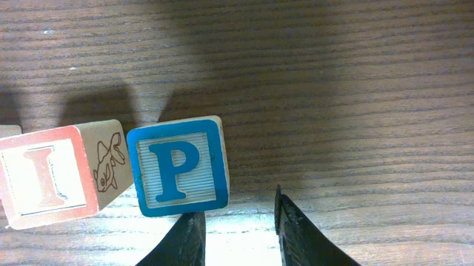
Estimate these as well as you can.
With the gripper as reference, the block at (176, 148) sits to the left.
